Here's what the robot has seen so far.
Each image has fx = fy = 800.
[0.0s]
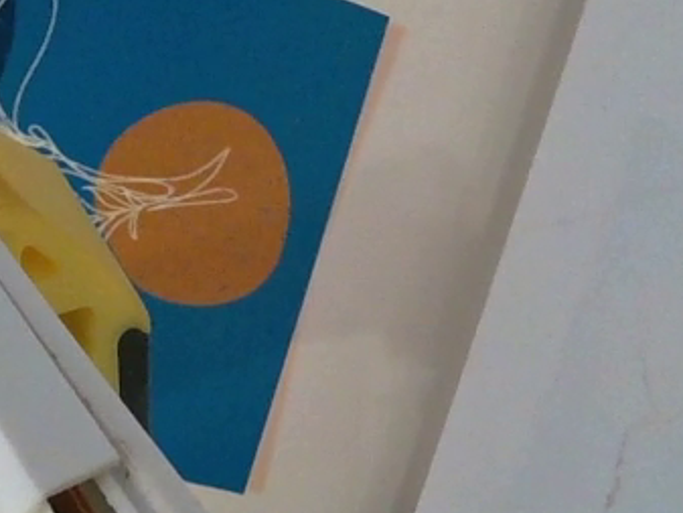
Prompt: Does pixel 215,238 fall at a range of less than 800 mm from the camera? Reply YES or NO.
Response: YES.

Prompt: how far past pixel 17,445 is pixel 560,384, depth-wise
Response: 478 mm.

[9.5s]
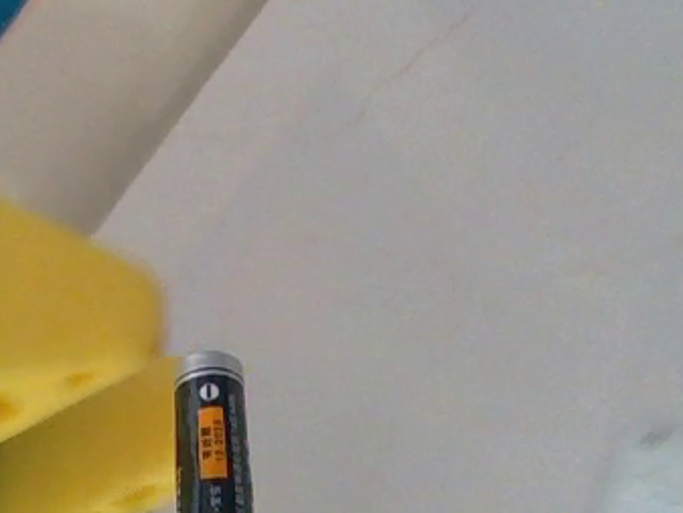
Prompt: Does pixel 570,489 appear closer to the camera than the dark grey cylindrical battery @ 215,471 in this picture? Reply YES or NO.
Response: NO.

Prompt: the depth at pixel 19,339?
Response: Estimated at 100 mm.

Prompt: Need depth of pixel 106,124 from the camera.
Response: I'd estimate 646 mm.

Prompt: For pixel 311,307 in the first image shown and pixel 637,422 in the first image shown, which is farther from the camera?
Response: Pixel 311,307 in the first image shown is further away.

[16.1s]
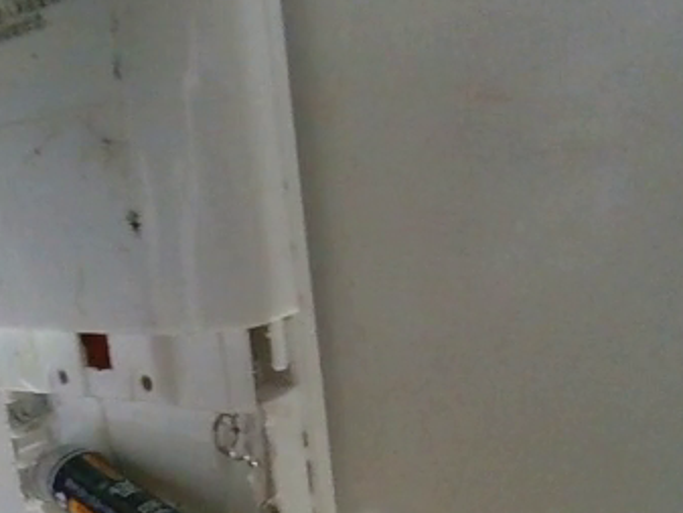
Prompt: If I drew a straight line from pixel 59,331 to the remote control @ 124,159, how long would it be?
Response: roughly 27 mm

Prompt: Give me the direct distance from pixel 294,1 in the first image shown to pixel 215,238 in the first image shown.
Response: I get 197 mm.

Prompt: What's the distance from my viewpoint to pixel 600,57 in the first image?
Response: I'd estimate 629 mm.

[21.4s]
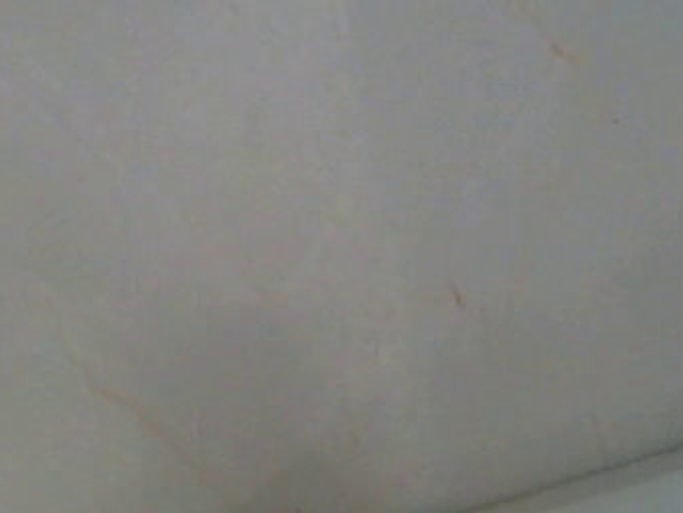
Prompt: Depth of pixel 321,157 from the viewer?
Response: Roughly 126 mm.

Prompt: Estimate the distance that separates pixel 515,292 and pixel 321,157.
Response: roughly 37 mm

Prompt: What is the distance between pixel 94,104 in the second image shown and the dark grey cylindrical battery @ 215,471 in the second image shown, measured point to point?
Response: Close to 589 mm.

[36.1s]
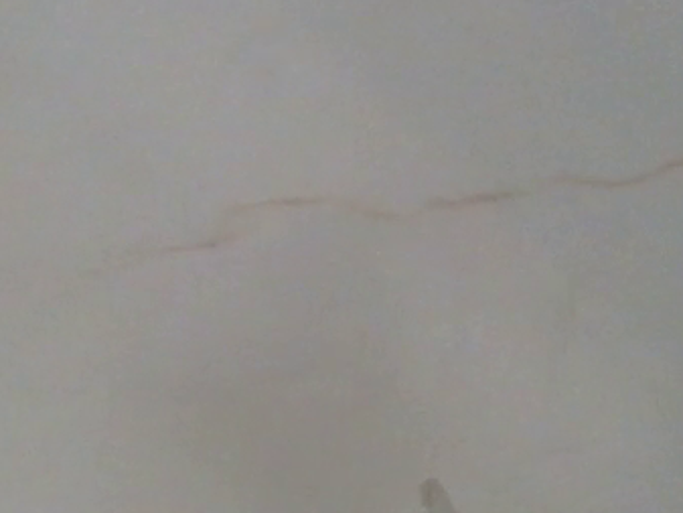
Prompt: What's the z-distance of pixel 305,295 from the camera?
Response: It's 189 mm away.

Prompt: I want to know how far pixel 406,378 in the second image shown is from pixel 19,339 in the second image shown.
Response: Close to 278 mm.

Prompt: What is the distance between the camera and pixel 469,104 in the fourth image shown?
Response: I'd say 131 mm.

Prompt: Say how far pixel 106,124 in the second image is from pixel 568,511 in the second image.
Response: Roughly 490 mm in a straight line.

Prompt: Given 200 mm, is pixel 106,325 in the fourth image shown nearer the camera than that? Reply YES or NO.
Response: YES.

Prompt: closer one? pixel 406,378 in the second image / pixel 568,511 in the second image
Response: The nearer one is pixel 568,511 in the second image.

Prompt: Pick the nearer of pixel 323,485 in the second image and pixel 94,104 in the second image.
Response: I'd say pixel 323,485 in the second image.

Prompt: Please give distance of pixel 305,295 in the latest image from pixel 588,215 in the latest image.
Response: 66 mm

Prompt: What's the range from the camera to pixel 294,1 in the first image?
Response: I'd estimate 656 mm.

